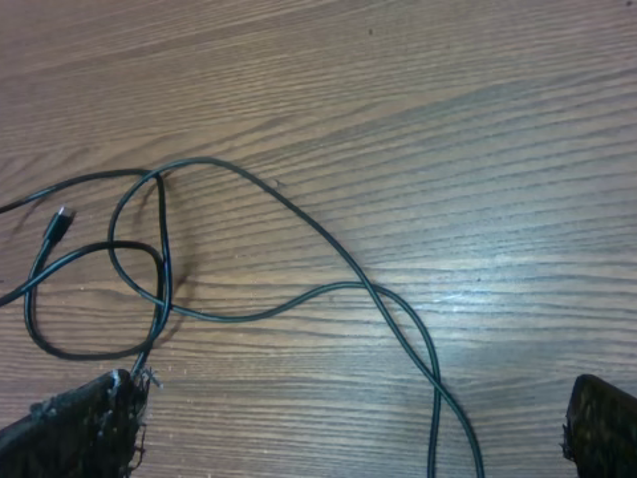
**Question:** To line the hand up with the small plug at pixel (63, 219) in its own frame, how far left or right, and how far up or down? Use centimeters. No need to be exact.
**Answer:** It's 25 cm to the left and 6 cm down.

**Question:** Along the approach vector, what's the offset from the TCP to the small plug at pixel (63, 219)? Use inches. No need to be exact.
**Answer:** I'd say 10 in.

